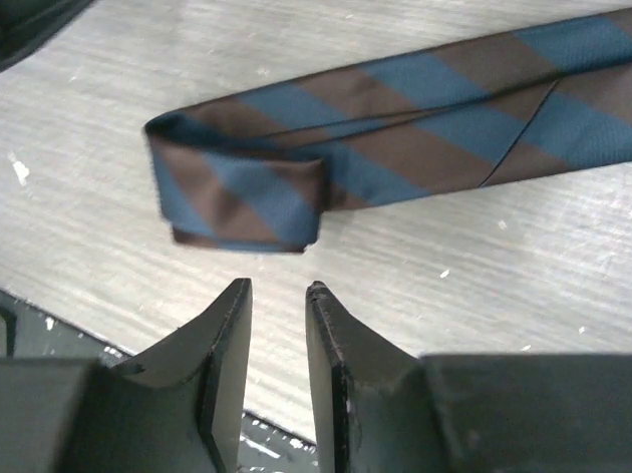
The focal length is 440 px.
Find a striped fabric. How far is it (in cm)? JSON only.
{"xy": [575, 94], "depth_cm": 15.5}
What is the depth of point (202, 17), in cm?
21.2
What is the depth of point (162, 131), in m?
0.21
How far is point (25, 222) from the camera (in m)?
0.30
